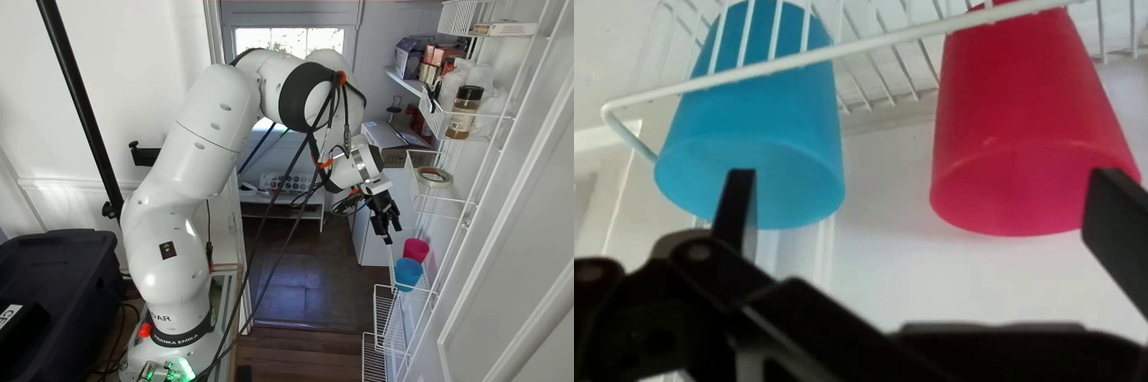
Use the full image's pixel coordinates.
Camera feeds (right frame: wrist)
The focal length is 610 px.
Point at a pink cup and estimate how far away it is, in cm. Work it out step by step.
Pixel: (1026, 105)
Edges: (933, 149), (1112, 108)
Size in pixels = √((1112 - 933)² + (149 - 108)²) = 184 px
Physical size ≈ 6.9 cm
Depth = focal length × physical size / size in pixels = 610 × 6.9 / 184 = 22.9 cm
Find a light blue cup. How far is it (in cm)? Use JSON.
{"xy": [765, 123], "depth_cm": 23.1}
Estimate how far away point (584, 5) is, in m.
0.582
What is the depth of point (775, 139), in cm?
22.6
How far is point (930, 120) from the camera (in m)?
0.335
